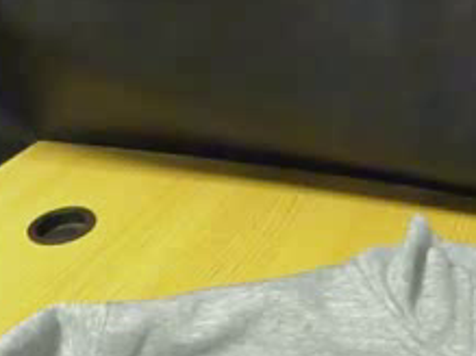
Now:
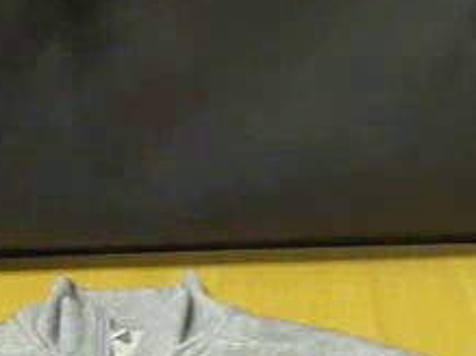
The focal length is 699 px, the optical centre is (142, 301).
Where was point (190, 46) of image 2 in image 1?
out of view
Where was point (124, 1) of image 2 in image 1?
out of view
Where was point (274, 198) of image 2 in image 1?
out of view
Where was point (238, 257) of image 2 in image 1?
out of view
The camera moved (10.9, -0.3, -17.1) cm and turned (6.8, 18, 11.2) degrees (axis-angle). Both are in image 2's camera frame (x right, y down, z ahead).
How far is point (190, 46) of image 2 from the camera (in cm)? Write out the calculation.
In image 1: out of view, so can't triangulate
Depth ≈ 55.9 cm
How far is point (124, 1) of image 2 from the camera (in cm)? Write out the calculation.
In image 1: out of view, so can't triangulate
Depth ≈ 54.0 cm
